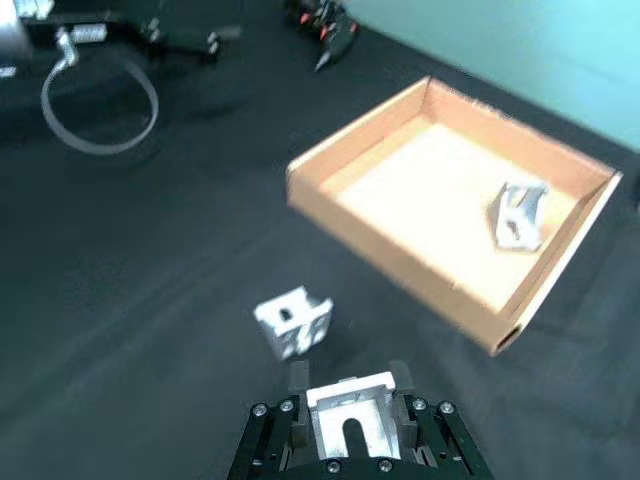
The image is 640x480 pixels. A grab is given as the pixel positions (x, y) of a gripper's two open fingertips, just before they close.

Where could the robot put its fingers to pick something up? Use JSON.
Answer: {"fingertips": [[468, 203], [558, 223]]}

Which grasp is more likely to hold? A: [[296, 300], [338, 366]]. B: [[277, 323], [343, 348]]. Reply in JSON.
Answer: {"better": "A", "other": "blocked"}

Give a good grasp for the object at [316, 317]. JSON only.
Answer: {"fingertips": [[248, 377], [350, 305]]}

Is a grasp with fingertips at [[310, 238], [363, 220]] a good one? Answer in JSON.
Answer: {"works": true}

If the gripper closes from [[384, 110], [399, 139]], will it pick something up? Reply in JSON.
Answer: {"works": true}

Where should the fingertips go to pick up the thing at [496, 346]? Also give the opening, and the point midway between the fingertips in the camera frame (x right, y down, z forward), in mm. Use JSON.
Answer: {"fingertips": [[534, 247], [573, 271]], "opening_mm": 32, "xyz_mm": [185, 15, 308]}

